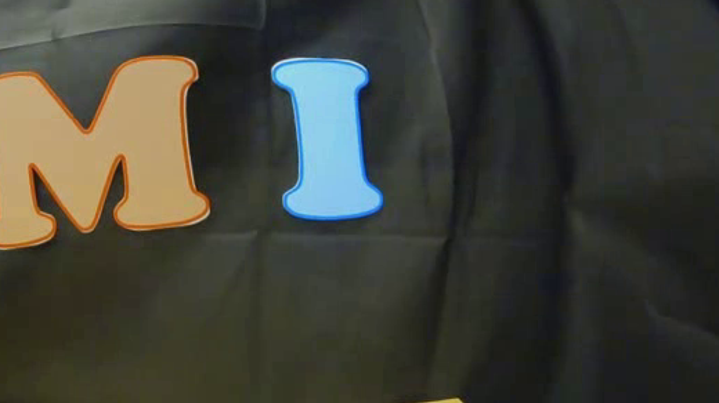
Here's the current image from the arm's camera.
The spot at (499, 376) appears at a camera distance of 871 millimeters.
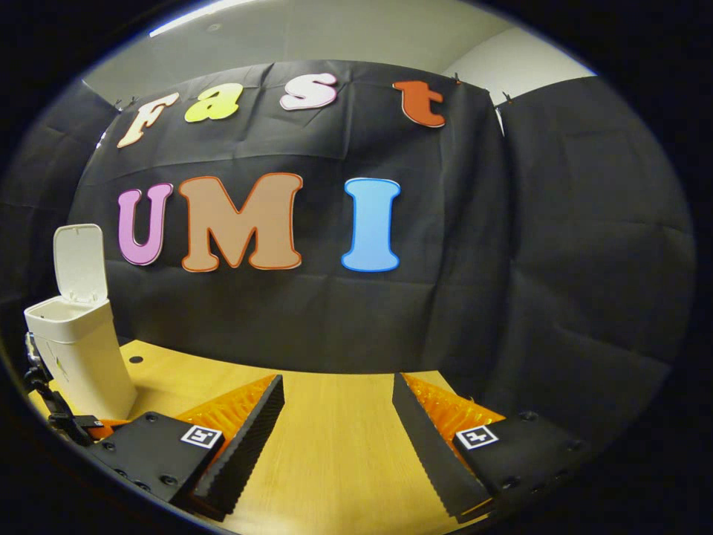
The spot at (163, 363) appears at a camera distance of 561 millimeters.
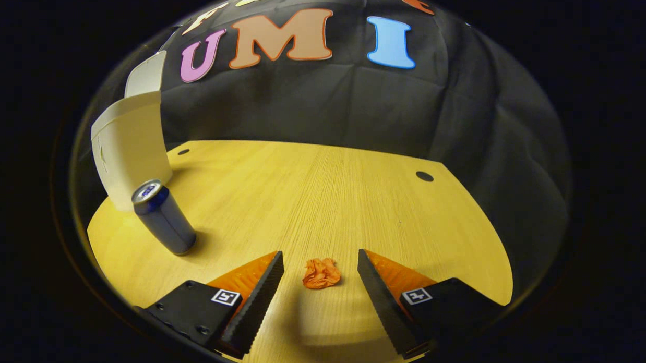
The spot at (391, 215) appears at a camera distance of 273 millimeters.
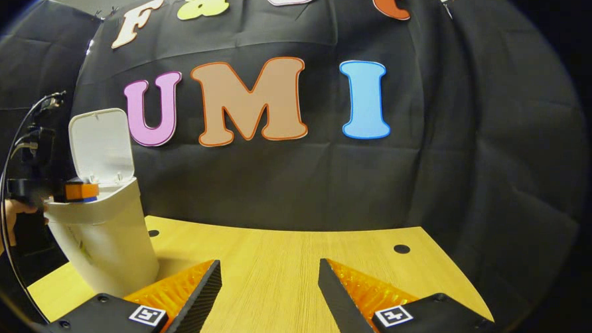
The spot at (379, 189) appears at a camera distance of 743 millimeters.
